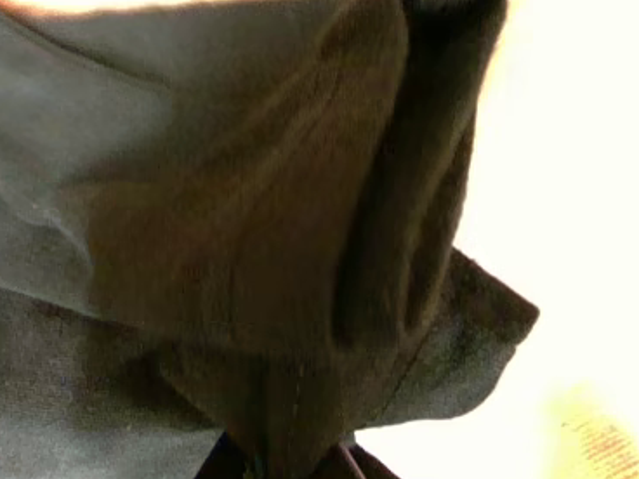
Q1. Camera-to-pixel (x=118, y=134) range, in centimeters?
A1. 16.6

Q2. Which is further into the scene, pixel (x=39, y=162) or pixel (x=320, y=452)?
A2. pixel (x=39, y=162)

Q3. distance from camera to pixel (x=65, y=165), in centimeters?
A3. 16.9

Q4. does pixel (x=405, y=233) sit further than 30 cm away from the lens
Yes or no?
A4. No.

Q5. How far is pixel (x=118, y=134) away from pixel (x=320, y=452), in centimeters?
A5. 12.4

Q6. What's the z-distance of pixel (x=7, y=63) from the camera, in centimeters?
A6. 15.7

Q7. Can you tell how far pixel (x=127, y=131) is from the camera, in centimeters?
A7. 16.5

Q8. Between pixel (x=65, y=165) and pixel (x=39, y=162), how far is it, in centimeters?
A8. 0.8

